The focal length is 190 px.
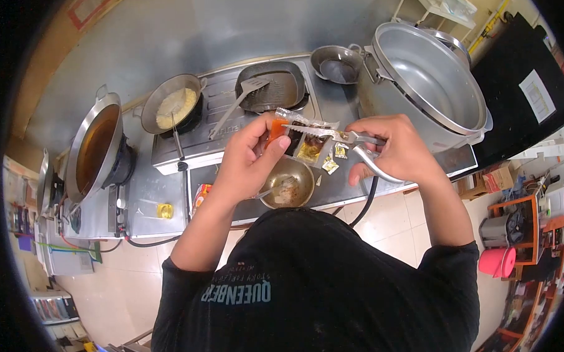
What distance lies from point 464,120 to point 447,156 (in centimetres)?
29.6

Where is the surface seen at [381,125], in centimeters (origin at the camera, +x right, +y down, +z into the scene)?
(12.4, -6.4, 21.1)

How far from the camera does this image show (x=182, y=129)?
674 mm

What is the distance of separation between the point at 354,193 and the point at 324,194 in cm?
11.4

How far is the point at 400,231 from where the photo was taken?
1.432 m

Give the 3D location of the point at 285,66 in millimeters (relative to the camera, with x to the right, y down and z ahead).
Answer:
(7, -421, 655)

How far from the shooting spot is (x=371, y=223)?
1.529 meters

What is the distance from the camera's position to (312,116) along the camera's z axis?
0.664 metres

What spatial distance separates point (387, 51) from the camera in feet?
1.590

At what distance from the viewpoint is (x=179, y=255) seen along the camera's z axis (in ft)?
0.955

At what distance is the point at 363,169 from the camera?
8.96 inches

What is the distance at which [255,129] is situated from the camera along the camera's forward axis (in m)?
0.230

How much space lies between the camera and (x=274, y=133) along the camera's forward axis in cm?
22.9

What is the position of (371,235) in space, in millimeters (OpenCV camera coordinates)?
(816, 560, 1577)

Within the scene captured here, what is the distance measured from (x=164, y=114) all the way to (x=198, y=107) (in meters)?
0.147
